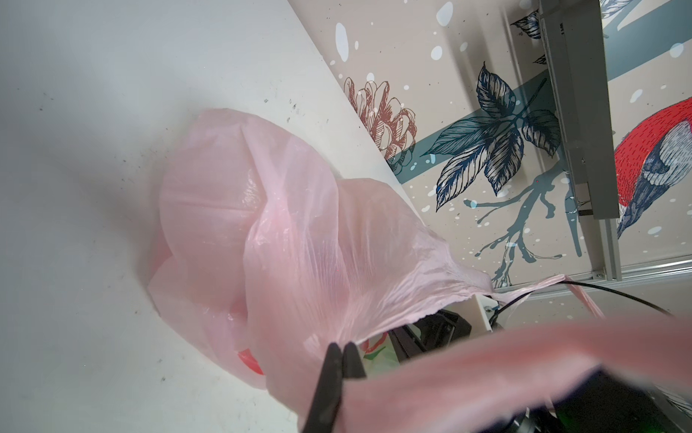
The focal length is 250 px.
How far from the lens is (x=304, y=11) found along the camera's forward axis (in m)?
0.501

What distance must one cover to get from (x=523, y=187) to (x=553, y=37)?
411 millimetres

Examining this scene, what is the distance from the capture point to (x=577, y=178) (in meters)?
0.478

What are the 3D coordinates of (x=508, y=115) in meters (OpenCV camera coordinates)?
(0.370, -0.217, 0.578)

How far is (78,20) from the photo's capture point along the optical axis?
182mm

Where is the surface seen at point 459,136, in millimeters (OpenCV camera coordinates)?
(281, -185, 627)

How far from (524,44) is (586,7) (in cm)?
18.5

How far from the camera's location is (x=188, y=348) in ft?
0.599

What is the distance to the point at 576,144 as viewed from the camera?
0.430 meters

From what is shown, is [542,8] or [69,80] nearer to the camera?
[69,80]

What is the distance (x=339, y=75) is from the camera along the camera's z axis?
57.2cm

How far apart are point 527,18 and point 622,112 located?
0.290 m

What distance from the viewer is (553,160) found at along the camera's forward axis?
0.627 m

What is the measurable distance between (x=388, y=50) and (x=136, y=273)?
1.852 feet

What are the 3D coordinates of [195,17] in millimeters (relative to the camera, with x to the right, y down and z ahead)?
(-173, -213, 279)

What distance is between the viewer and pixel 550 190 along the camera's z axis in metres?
0.678

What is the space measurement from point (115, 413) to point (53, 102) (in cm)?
18.6

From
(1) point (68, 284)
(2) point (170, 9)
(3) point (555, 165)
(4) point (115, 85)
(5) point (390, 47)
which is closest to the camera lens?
(1) point (68, 284)

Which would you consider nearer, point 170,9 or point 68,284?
point 68,284

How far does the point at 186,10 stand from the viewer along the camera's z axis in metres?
0.271

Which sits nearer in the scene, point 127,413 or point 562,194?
point 127,413

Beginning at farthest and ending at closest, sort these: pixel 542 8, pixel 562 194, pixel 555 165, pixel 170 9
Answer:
1. pixel 562 194
2. pixel 555 165
3. pixel 542 8
4. pixel 170 9

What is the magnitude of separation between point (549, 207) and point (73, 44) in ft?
3.071
